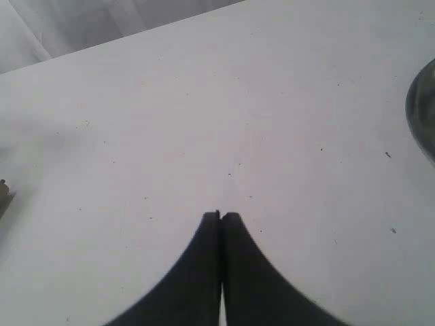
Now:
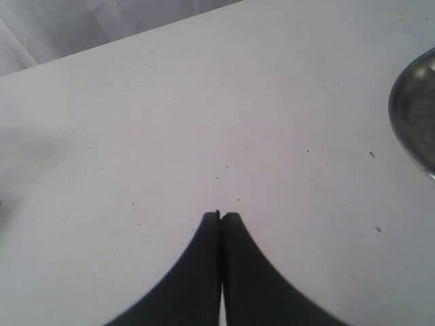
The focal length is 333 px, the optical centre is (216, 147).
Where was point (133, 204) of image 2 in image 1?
[144, 198]
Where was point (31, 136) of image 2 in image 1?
[45, 129]
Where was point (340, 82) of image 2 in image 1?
[356, 80]
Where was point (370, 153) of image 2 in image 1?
[385, 153]
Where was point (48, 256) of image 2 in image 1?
[59, 248]
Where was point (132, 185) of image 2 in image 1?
[143, 180]
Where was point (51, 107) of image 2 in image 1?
[65, 101]
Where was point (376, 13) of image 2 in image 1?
[393, 10]
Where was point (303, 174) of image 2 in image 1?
[316, 173]
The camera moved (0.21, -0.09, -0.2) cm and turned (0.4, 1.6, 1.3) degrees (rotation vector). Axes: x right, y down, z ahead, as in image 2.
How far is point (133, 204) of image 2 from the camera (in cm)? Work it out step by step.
Match in image 1: (144, 198)
Lens distortion: small
With the camera's turn undone = (144, 198) rotated by (-0.4, -1.6, -1.3) degrees = (135, 202)
Parallax in x = 135 - 133 = 2 px, too small to triangulate
Depth by eye ≈ 34.1 cm
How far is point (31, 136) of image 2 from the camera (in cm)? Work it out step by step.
Match in image 1: (45, 129)
Lens distortion: small
With the camera's turn undone = (45, 129) rotated by (-0.4, -1.6, -1.3) degrees = (33, 135)
Parallax in x = 33 - 31 = 2 px, too small to triangulate
Depth by eye ≈ 51.7 cm
